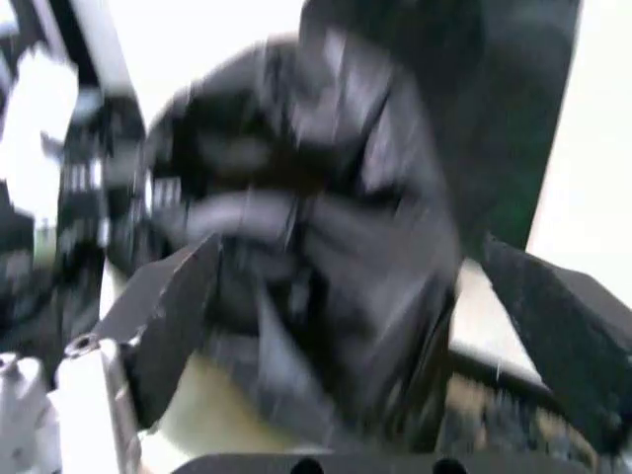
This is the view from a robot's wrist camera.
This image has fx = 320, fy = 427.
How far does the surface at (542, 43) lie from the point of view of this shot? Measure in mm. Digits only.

313

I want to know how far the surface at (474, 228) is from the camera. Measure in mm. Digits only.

404

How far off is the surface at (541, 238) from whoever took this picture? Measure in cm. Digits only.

40.1

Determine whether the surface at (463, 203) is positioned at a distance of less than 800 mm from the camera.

Yes

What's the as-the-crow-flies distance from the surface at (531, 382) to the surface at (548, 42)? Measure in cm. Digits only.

37.0

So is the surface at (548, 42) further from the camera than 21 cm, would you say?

Yes

